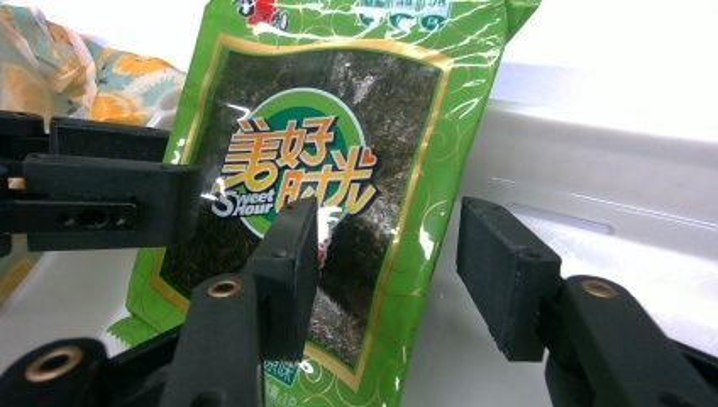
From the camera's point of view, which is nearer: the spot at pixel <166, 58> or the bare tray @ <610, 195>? The bare tray @ <610, 195>.
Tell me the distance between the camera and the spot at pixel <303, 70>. Its depth is about 12 centimeters.
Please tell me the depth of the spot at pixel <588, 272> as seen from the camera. I'd estimate 12 centimeters.
